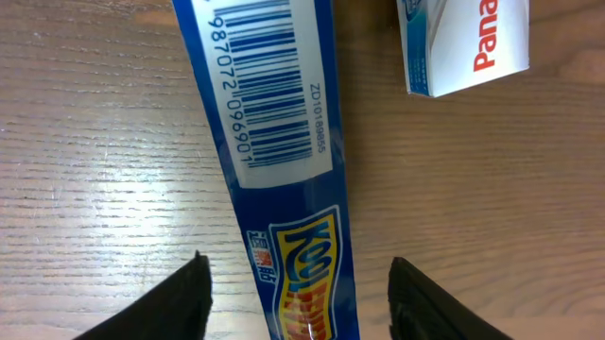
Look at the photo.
Under 40 cm from the camera, the spot at pixel column 537, row 300? Answer yes or no. yes
So how far away from us is the spot at pixel column 446, row 315 in this picture? 6.1 cm
How do the blue box located at column 274, row 161 and the white Panadol box located at column 464, row 42 compare, which is closer to the camera? the blue box
what is distance of the spot at pixel column 112, row 298 to the camera 18.0 cm
